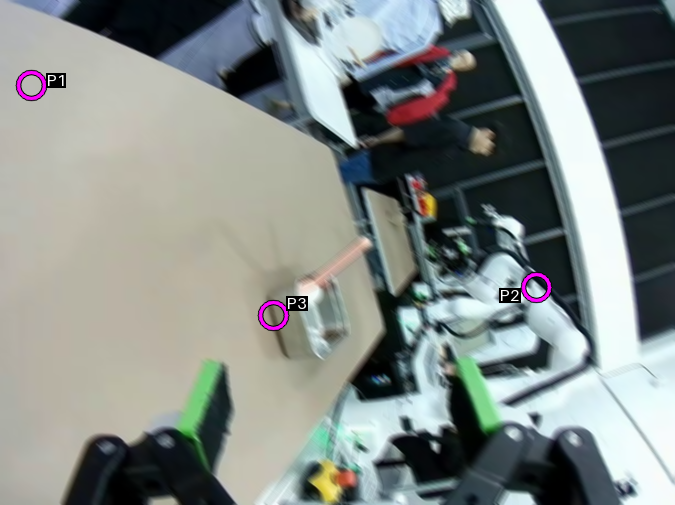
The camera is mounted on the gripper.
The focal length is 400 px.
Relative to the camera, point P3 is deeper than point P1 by 330 millimetres.
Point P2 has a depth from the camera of 1068 millimetres.
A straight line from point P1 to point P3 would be 456 millimetres long.
